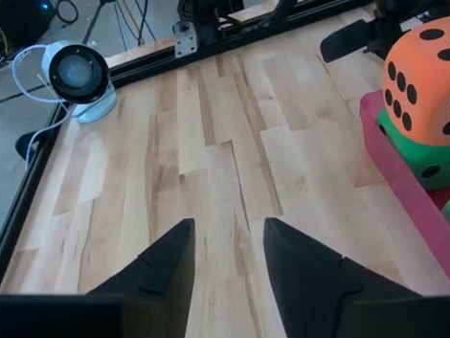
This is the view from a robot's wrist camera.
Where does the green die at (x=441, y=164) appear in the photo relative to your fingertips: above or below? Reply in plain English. The green die at (x=441, y=164) appears above the fingertips in the photo.
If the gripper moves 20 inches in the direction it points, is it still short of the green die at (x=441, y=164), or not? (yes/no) no
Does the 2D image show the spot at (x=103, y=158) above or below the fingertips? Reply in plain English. The spot at (x=103, y=158) appears above the fingertips in the 2D image.
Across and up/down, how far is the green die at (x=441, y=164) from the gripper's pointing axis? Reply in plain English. The gripper should go 8.0 inches to the right and 1.2 inches down.
